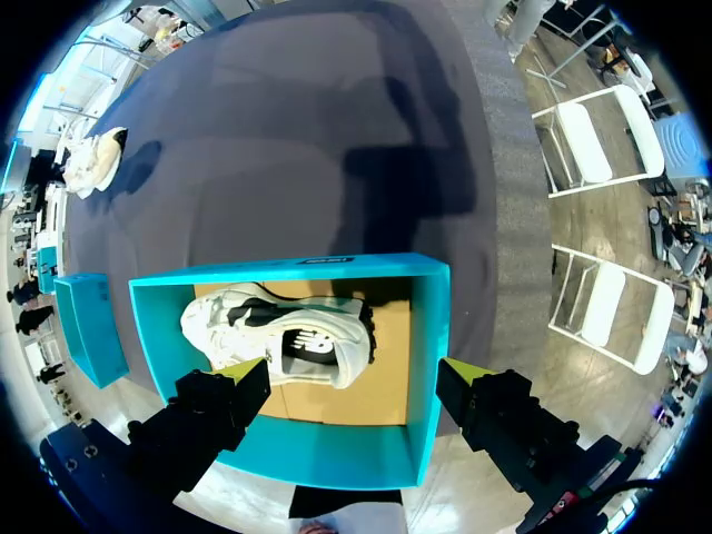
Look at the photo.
How much further from the camera does the spot at pixel <415, 193> appear to be than the spot at pixel <269, 324>? (Unit: centimetres)
Answer: roughly 6.3 cm
Please report the distance between the lens and the spot at pixel <409, 445>. (Unit: centimetres)
Answer: roughly 29.0 cm
Work out how far the spot at pixel <272, 246> is from the camera's viewpoint. (Unit: centimetres)
Answer: roughly 32.2 cm
Which is the more distant of the spot at pixel <286, 277> and the spot at pixel <448, 194>?
Answer: the spot at pixel <448, 194>
Depth to the spot at pixel <486, 122>, please. (Unit: centimetres)
Answer: roughly 27.2 cm
Based on this photo, what's the distance between the spot at pixel <286, 277> and the spot at pixel <409, 445>? (Unit: centimetres)
Answer: roughly 32.1 cm
I'm wondering how far the spot at pixel <486, 122> is from the spot at pixel <415, 193>. (Unit: centimetres)
Answer: roughly 18.2 cm
